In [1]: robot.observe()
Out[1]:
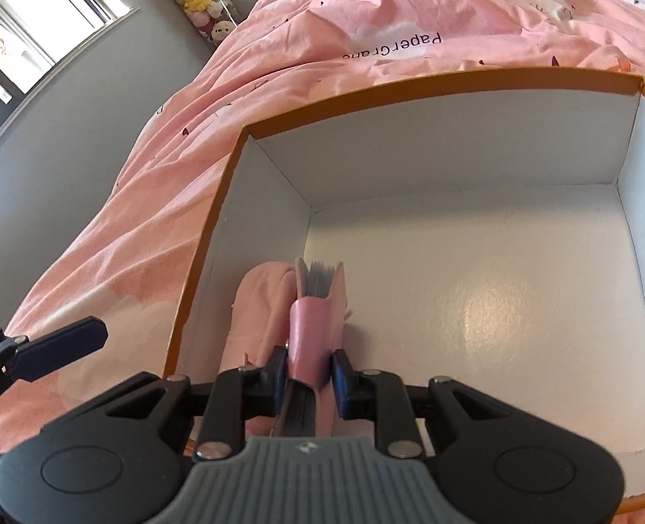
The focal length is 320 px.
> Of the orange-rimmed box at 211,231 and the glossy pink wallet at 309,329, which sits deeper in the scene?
The orange-rimmed box.
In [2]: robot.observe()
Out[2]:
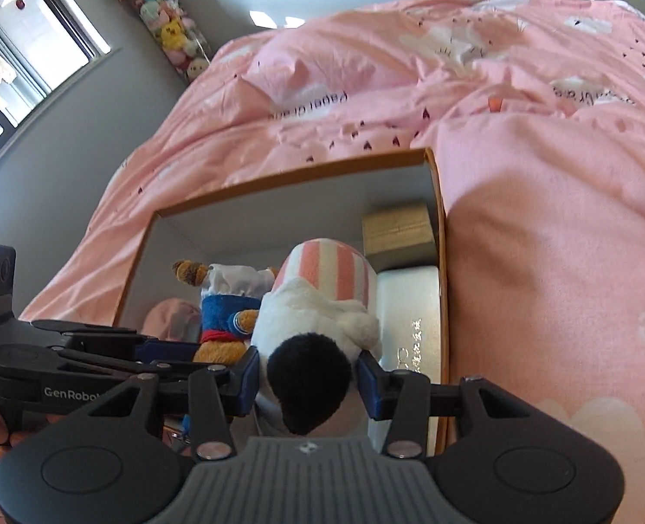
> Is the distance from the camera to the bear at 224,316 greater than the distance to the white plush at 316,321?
Yes.
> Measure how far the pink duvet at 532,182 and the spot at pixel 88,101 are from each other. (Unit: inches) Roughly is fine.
73 inches.
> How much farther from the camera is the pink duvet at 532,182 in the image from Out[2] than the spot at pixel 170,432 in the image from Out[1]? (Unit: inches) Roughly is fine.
5 inches.
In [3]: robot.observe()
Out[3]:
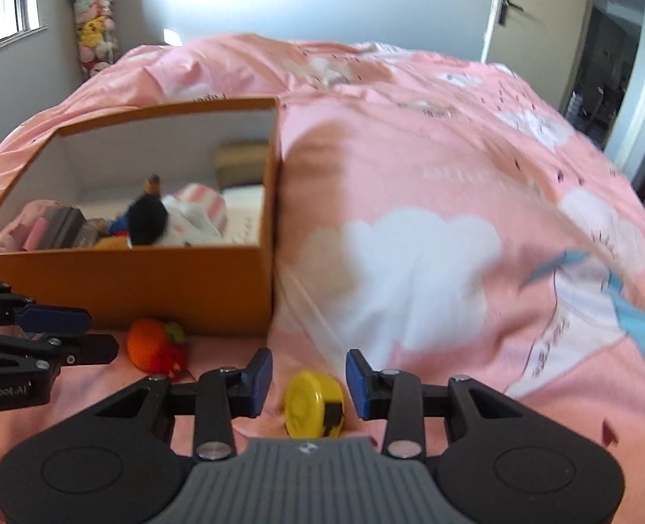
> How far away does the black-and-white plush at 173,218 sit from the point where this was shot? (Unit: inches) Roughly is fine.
9 inches.
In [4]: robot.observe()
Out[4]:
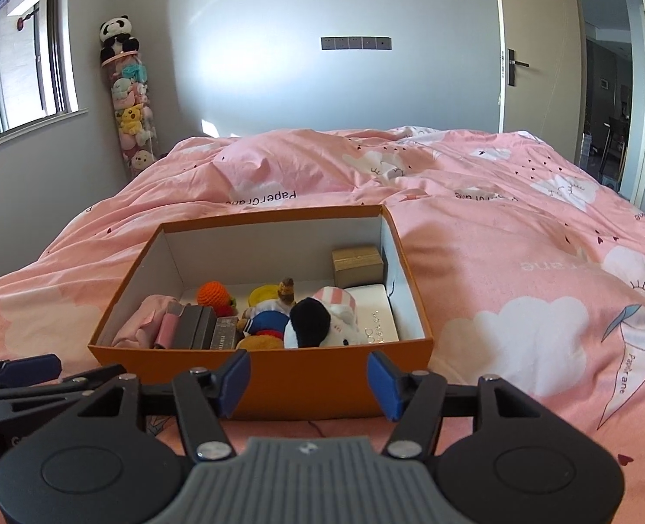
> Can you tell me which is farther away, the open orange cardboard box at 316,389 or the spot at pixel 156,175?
The spot at pixel 156,175.
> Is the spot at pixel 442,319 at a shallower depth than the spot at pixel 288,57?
Yes.
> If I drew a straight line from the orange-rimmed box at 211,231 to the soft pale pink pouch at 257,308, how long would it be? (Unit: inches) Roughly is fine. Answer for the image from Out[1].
2 inches.
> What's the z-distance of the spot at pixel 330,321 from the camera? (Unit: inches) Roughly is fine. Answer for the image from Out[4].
11 inches.
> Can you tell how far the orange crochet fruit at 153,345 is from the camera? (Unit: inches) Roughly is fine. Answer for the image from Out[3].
8 inches.
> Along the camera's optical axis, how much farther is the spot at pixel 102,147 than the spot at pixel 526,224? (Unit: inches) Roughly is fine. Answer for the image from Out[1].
37 inches.
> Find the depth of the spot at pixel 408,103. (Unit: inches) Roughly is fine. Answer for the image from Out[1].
7 inches.
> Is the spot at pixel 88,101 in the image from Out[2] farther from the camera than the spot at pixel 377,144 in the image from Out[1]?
Yes.
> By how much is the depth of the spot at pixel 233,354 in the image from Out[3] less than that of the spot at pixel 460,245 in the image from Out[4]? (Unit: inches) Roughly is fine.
4 inches.
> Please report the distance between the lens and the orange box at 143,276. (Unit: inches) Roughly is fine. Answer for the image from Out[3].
8 inches.
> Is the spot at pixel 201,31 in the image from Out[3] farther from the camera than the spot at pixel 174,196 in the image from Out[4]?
Yes.
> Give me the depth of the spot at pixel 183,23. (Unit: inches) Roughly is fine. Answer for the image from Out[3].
59 inches.
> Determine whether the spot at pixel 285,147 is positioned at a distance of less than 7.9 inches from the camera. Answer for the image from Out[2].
No.
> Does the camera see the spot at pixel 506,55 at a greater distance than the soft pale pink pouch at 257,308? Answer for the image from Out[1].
Yes.
